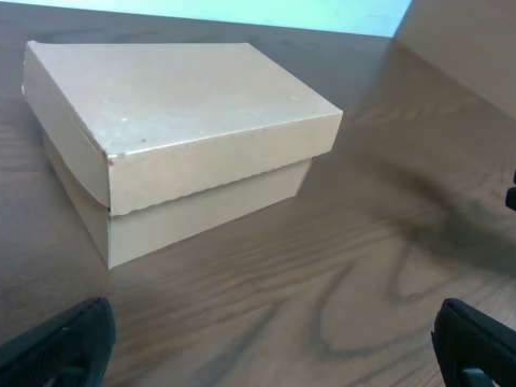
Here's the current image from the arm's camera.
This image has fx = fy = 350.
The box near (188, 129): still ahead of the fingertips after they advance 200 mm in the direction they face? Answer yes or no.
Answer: no
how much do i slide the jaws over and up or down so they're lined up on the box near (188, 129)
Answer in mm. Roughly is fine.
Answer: 49 mm to the left and 14 mm up
